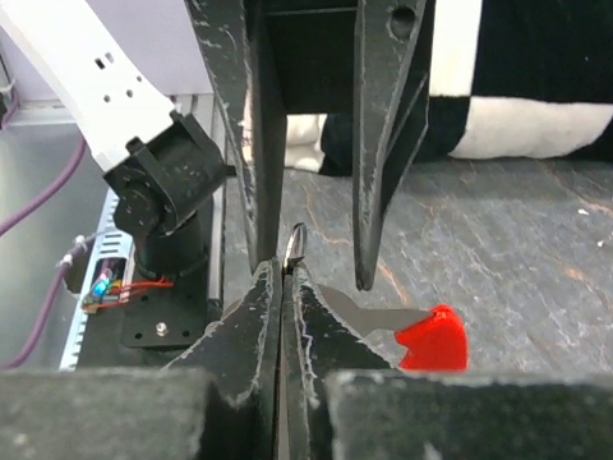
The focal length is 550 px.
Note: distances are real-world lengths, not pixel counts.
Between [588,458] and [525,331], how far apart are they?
1.605ft

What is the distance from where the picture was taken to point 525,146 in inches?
23.40

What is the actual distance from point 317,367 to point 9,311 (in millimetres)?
490

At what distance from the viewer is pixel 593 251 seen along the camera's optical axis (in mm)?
552

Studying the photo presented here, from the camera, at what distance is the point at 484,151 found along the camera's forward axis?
598 mm

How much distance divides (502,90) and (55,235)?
0.466 m

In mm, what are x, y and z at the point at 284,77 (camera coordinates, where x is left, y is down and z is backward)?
(9, -58, -206)

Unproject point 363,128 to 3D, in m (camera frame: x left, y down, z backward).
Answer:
(-0.017, -0.030, -0.163)

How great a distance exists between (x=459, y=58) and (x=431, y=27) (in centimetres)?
35.9

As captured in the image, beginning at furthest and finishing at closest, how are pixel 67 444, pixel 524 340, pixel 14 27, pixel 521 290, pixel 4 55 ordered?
pixel 4 55
pixel 521 290
pixel 524 340
pixel 14 27
pixel 67 444

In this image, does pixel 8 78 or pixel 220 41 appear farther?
pixel 8 78

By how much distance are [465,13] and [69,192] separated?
449 mm

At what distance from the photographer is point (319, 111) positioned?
8.74 inches

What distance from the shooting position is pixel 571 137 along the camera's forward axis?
0.575 m

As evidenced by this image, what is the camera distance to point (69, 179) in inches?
24.29

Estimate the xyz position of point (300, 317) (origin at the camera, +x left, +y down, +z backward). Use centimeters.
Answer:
(0.1, 1.6, -10.2)

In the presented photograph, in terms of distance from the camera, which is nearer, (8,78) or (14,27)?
(14,27)

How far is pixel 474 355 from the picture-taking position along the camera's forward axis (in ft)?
1.524

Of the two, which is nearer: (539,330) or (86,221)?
(539,330)

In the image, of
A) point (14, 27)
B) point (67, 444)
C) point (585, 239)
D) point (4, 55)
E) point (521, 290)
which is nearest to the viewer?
point (67, 444)

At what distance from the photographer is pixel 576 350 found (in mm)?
470

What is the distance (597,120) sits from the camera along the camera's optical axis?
55.5 centimetres

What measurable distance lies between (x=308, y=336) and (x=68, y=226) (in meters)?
0.533
